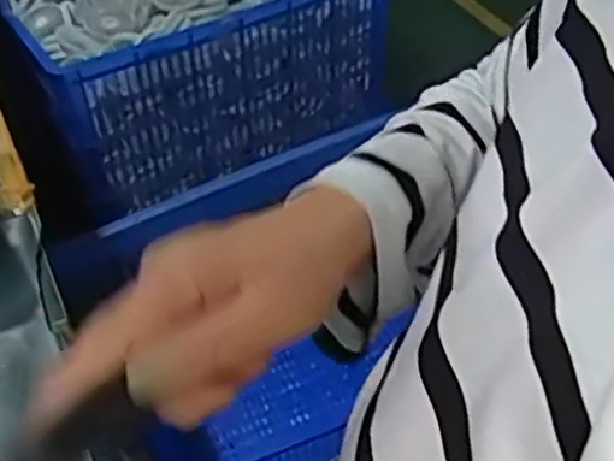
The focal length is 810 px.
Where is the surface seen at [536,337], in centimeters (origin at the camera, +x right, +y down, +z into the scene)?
(6.4, 3.0, 22.6)

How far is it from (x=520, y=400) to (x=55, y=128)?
45.56 inches

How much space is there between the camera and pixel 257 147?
1579 mm

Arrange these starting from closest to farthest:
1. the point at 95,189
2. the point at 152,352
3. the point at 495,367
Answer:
the point at 495,367 < the point at 152,352 < the point at 95,189

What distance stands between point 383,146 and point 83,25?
3.660 feet

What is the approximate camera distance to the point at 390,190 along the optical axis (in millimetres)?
359

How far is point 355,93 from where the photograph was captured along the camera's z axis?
1664 mm

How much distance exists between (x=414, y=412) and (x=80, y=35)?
48.46 inches

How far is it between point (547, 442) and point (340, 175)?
0.183 meters

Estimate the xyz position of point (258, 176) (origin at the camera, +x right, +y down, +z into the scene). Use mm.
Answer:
(-64, -69, 1063)

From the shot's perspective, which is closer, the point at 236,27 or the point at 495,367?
the point at 495,367

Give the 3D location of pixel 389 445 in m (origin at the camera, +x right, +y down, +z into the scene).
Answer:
(0.027, 0.069, 0.258)

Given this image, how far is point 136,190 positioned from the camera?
1.435m

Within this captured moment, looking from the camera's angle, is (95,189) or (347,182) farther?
(95,189)

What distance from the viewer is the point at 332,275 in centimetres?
31.2

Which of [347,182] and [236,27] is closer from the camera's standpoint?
[347,182]

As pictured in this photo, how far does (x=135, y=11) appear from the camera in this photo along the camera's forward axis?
1.484 meters

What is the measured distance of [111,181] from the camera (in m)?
1.387

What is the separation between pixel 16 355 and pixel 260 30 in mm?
1125

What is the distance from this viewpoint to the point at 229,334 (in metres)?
0.288

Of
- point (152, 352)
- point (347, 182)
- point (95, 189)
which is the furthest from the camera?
point (95, 189)

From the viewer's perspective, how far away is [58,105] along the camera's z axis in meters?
1.263

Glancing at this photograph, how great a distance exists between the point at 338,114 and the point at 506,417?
4.794 ft
